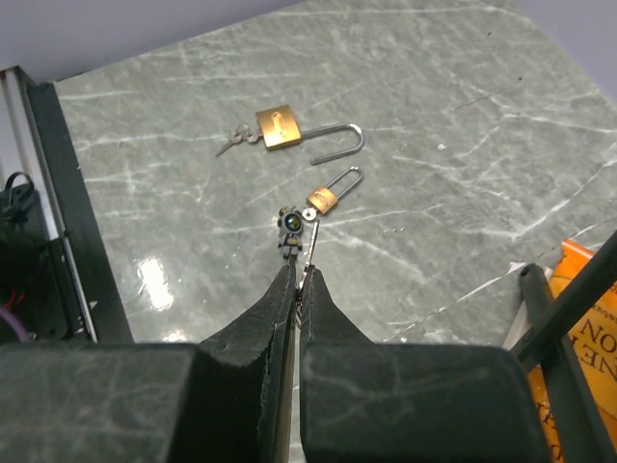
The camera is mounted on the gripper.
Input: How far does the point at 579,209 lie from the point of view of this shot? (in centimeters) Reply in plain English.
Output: The distance from the camera to the point at 579,209 is 47.1 centimeters.
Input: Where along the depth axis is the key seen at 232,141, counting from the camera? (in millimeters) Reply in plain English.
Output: The key seen at 232,141 has a depth from the camera of 491 millimeters.
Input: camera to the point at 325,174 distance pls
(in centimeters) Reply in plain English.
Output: The z-distance from the camera to the point at 325,174 is 47.8 centimeters.
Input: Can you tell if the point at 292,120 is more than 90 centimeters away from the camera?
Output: No
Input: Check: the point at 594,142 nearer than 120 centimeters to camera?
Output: Yes
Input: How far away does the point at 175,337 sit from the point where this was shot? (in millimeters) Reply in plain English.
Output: The point at 175,337 has a depth from the camera of 397 millimeters.
